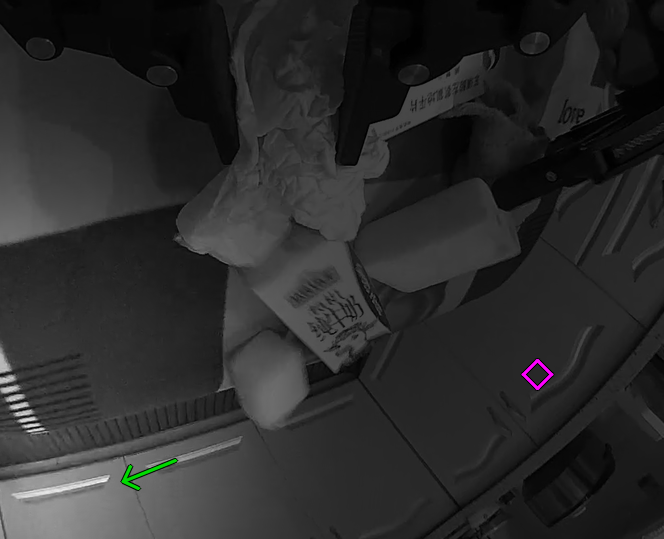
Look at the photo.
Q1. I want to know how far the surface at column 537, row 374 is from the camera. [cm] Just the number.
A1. 89.2

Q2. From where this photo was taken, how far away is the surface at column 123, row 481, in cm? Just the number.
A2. 98.9

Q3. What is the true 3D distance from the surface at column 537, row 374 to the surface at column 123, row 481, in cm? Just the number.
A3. 119.9

